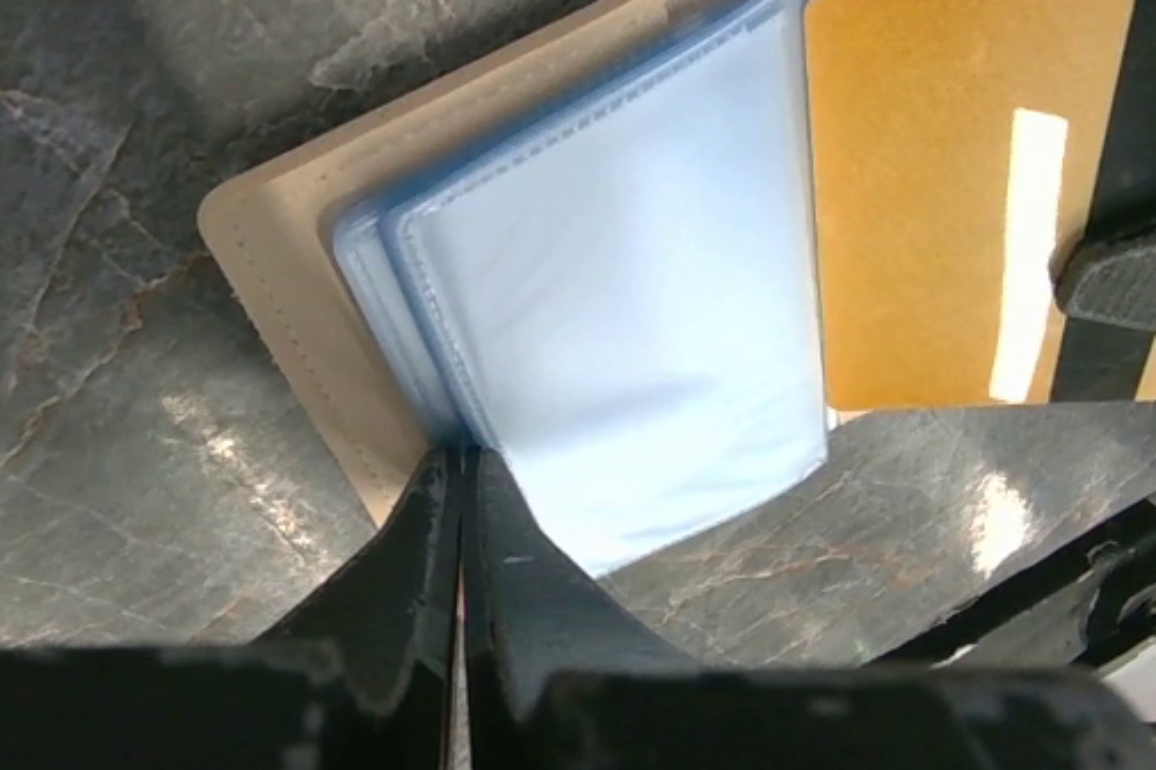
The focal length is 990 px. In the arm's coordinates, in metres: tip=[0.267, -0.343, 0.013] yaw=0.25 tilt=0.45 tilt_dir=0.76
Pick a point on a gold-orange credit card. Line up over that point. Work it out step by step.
Gold-orange credit card: pixel (933, 158)
Going straight down, the gripper lands at: (448, 443)
Error right in the image ≈ 0.064 m
Error up in the image ≈ 0.045 m
Image right, in the arm's axes = (cos(yaw), sin(yaw)) = (cos(0.25), sin(0.25)) = (0.969, 0.247)
Image up, in the arm's axes = (-sin(yaw), cos(yaw)) = (-0.247, 0.969)
Move = error right × image right + error up × image up = 0.064 × (0.969, 0.247) + 0.045 × (-0.247, 0.969) = (0.051, 0.059) m
New position = tip + move = (0.267, -0.343) + (0.051, 0.059) = (0.318, -0.284) m
Distance to move = √(0.051² + 0.059²) = 0.078 m
Lined up already (within 0.02 m)? 0.078 ≥ 0.02, so no
